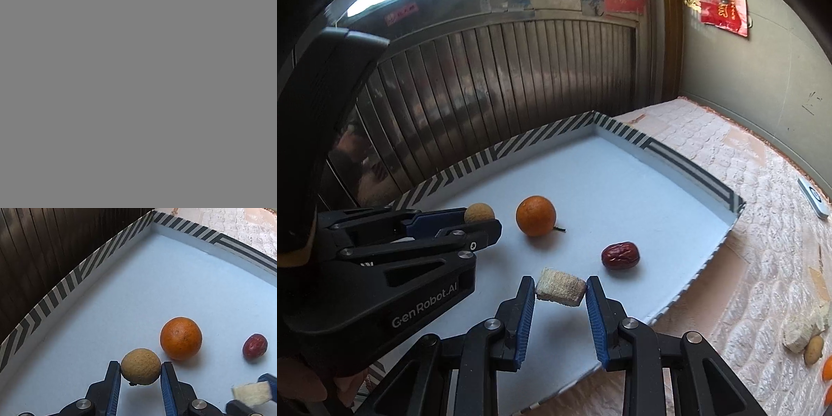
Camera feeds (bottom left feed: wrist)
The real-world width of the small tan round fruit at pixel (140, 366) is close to 24 mm.
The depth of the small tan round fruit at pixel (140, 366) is 110 mm.
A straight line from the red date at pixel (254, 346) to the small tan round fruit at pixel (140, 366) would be 105 mm long.
